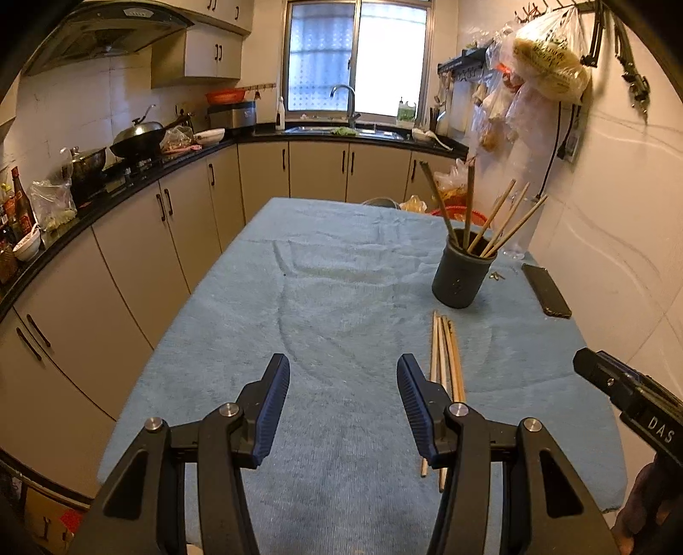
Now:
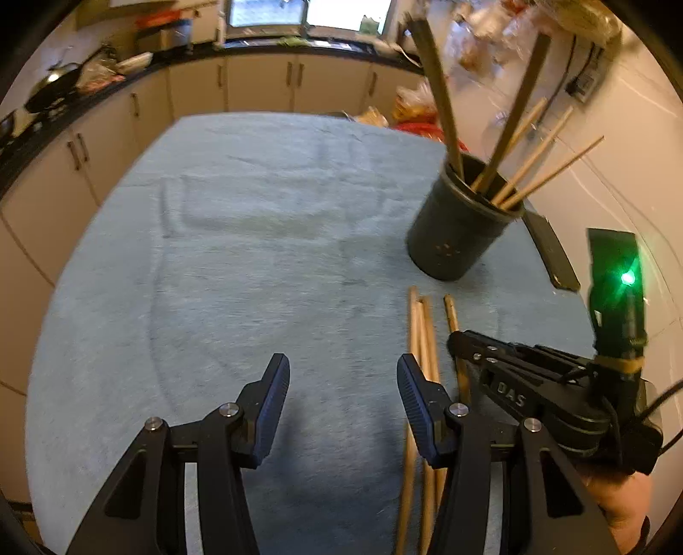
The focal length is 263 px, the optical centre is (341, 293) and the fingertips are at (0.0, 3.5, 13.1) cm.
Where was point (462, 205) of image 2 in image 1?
[458, 258]
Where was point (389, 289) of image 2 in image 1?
[420, 311]
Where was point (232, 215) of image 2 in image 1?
[326, 267]
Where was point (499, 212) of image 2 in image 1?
[479, 259]
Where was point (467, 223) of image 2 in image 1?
[465, 270]
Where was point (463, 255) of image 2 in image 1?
[465, 290]
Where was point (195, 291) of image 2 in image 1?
[307, 304]
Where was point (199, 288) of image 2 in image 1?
[310, 303]
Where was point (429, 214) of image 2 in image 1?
[443, 266]
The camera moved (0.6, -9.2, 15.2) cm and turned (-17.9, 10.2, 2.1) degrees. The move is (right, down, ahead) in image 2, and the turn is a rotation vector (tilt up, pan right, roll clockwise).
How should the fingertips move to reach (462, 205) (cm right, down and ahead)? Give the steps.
In image 1: (458, 258)
Lens distortion: large, but it has little effect on this depth
With the camera's turn undone = (458, 258) rotated by (17.9, -10.2, -2.1) degrees = (411, 169)
Shift in x = 411 - 462 = -51 px
Pixels from centre = 411 - 341 = 70 px
Depth = (focal length * move right - pixels from centre * move ahead) / shift = (263 * 0.6 - 70 * 15.2) / (-51) = (157.8 - 1064) / (-51) = -906.2 / (-51) = 17.8 cm
Right of the camera: about 9.4 cm
Down from the camera: about -6.7 cm
From the fingertips = (right, down, depth) - fingertips = (9.4, -6.7, 17.8) - (0.0, 3.5, 13.1) = (9.4, -10.2, 4.7) cm
Is that point where the fingertips would close? no
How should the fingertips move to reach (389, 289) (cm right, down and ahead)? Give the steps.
In image 1: (420, 311)
Lens distortion: small
With the camera's turn undone = (420, 311) rotated by (17.9, -10.2, -2.1) degrees = (371, 226)
Shift in y = 226 - 289 = -63 px
Pixels from centre = 226 - 293 = -67 px
Depth = (focal length * move down - pixels from centre * move ahead) / shift = (263 * (-9.2) - (-67) * 15.2) / (-63) = (-2419.6 - (-1018.4)) / (-63) = -1401.2 / (-63) = 22.2 cm
Right of the camera = (x - centre x) * depth / focal length = (389 - 341) * 22.2 / 263 = 4.1 cm
Down from the camera = (y - centre y) * depth / focal length = (289 - 293) * 22.2 / 263 = -0.3 cm
From the fingertips = (right, down, depth) - fingertips = (4.1, -0.3, 22.2) - (0.0, 3.5, 13.1) = (4.1, -3.8, 9.1) cm
Is that point where the fingertips would close? no
